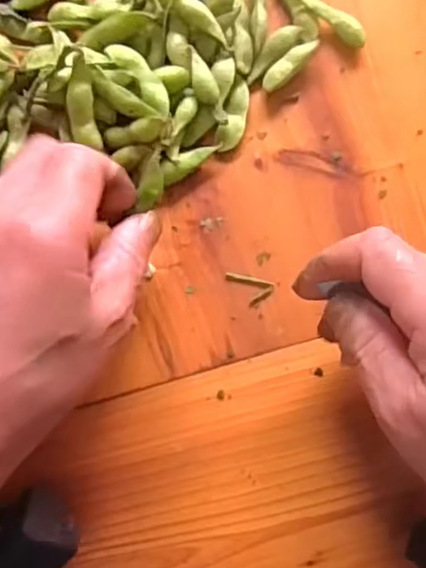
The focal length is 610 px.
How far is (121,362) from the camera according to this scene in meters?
0.305

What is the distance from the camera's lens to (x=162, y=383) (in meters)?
0.302

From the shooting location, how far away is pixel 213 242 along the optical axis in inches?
12.27

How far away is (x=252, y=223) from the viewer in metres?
0.313

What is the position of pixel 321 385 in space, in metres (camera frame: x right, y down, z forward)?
(0.055, 0.052, 0.299)

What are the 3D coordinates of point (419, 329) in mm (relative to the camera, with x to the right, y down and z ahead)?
(75, 17, 214)

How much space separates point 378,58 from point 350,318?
0.511ft

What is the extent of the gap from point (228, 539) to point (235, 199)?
0.554 ft

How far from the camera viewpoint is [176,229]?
12.31 inches

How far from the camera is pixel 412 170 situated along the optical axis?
31.2cm

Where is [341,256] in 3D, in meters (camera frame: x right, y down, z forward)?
(0.051, -0.010, 0.238)

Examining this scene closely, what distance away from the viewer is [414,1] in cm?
32.4

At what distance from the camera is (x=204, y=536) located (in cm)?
29.5

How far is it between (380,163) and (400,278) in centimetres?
11.3

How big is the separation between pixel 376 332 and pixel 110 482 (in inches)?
5.86

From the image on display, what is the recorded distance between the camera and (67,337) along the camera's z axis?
0.750 ft

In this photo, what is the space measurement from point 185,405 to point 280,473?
0.058m

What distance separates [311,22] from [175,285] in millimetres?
151
